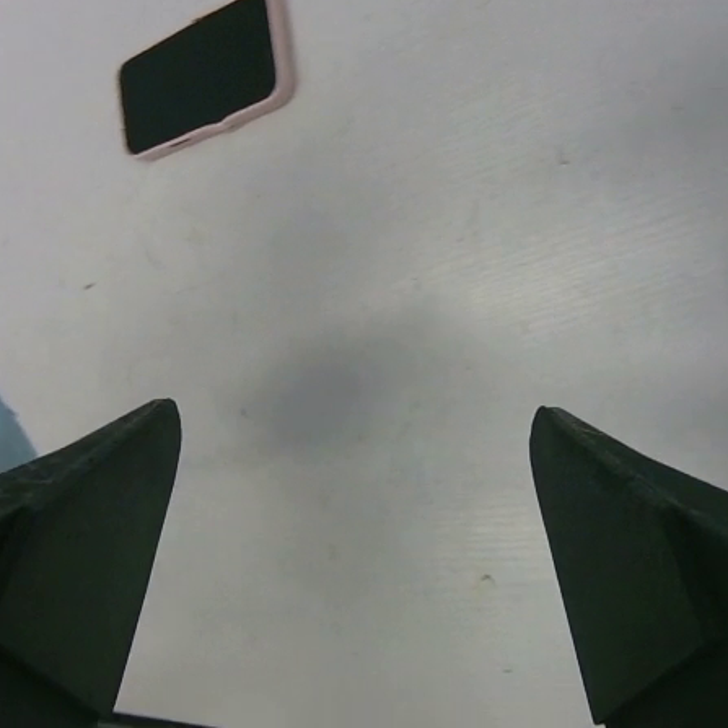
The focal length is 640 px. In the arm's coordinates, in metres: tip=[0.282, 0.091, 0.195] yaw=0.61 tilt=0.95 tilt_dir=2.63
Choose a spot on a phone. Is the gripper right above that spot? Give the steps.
Phone: at (220, 72)
Going straight down, the gripper lands at: (565, 358)
Error right in the image ≈ -0.219 m
Error up in the image ≈ 0.177 m
Image right, in the arm's axes = (cos(yaw), sin(yaw)) = (cos(0.61), sin(0.61)) = (0.820, 0.573)
Image up, in the arm's axes = (-sin(yaw), cos(yaw)) = (-0.573, 0.820)
Move = error right * image right + error up * image up = -0.219 * (0.820, 0.573) + 0.177 * (-0.573, 0.820) = (-0.281, 0.020) m
Goal = tip + move = (0.282, 0.091) + (-0.281, 0.020) = (0.001, 0.111) m
Length of the move = sqrt((-0.281)^2 + 0.020^2) = 0.282 m
Lined up (within 0.02 m)? 0.282 >= 0.02, so no
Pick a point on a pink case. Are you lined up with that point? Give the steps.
Pink case: at (276, 2)
Going straight down, the gripper lands at: (565, 358)
Error right in the image ≈ -0.179 m
Error up in the image ≈ 0.214 m
Image right, in the arm's axes = (cos(yaw), sin(yaw)) = (cos(0.61), sin(0.61)) = (0.820, 0.573)
Image up, in the arm's axes = (-sin(yaw), cos(yaw)) = (-0.573, 0.820)
Move = error right * image right + error up * image up = -0.179 * (0.820, 0.573) + 0.214 * (-0.573, 0.820) = (-0.269, 0.073) m
Goal = tip + move = (0.282, 0.091) + (-0.269, 0.073) = (0.013, 0.164) m
Length of the move = sqrt((-0.269)^2 + 0.073^2) = 0.279 m
Lined up (within 0.02 m)? 0.279 >= 0.02, so no
